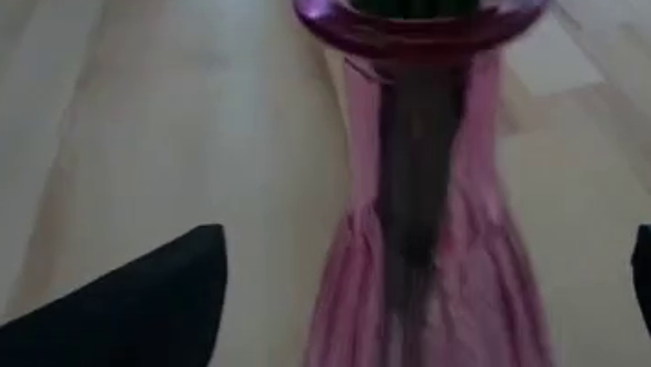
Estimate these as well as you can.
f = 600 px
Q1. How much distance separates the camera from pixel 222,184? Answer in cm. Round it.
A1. 26cm

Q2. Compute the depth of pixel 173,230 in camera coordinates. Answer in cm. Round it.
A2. 25cm

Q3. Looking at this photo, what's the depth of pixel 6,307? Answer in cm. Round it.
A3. 23cm

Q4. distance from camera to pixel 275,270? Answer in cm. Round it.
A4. 23cm

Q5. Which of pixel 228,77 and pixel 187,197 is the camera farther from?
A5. pixel 228,77

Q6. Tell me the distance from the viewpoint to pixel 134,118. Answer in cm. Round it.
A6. 31cm

